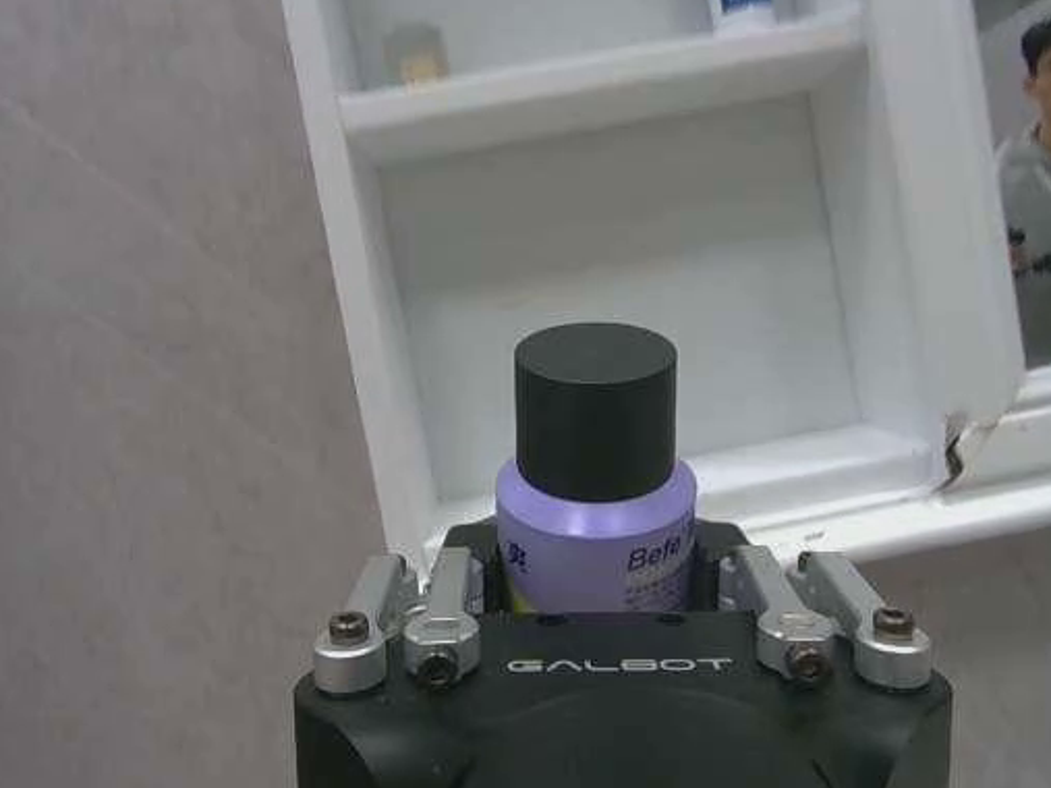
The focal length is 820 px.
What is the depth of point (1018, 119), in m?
0.426
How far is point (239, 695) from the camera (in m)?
0.501
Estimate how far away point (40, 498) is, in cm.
48.9
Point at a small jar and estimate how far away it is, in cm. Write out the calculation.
Position in the image: (415, 48)
Opposite edges: (381, 59), (445, 48)
Apparent span = sqrt((445 - 381)^2 + (59 - 48)^2) = 65 px
True span: about 3.4 cm
Distance from the camera = focal length * true span / apparent span = 820 * 3.4 / 65 = 42.9 cm
